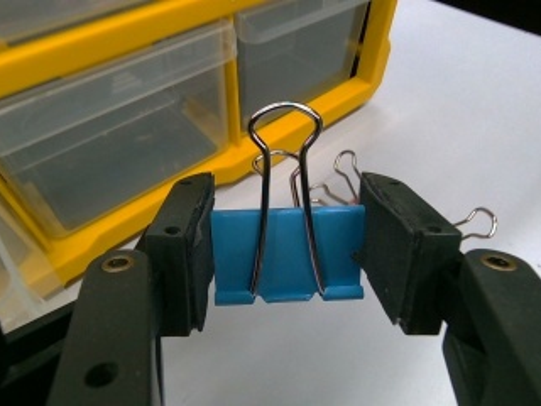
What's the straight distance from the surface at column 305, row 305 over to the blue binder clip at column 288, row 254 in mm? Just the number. 105
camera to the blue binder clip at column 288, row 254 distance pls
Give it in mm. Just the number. 96
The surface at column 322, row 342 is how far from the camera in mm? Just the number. 181
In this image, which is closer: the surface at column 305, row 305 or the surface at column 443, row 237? surface at column 443, row 237
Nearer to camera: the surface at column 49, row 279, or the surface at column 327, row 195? surface at column 49, row 279
